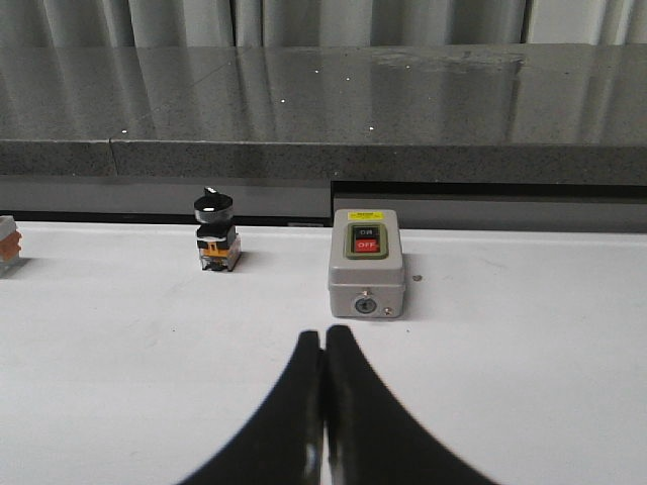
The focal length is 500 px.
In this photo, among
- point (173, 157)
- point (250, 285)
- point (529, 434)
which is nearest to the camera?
point (529, 434)

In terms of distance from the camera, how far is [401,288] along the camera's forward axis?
0.378 metres

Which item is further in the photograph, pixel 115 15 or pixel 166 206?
pixel 115 15

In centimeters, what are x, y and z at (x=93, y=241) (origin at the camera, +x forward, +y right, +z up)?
(51.5, -23.3, -1.2)

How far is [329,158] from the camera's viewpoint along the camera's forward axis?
487 millimetres

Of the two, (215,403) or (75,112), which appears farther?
(75,112)

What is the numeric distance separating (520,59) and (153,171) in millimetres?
659

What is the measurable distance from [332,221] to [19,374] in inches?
12.31

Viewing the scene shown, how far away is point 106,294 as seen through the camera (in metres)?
0.435

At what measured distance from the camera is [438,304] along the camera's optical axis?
0.412 m

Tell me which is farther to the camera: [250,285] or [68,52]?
[68,52]

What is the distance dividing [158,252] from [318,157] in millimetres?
185

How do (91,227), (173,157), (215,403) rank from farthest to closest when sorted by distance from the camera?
1. (91,227)
2. (173,157)
3. (215,403)

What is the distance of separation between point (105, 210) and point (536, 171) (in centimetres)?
45.2

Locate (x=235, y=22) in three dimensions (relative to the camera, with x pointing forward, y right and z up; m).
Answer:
(1.032, -0.176, 0.429)

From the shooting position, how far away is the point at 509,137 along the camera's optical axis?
484 millimetres

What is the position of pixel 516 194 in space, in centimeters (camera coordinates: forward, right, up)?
(50.3, 19.7, 3.7)

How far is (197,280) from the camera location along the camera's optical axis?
452mm

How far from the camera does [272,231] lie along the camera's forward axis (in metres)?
0.530

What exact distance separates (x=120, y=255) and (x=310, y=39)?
74.9cm

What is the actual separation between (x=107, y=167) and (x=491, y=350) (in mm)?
403

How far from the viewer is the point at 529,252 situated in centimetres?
48.1

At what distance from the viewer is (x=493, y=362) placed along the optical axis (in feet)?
1.154
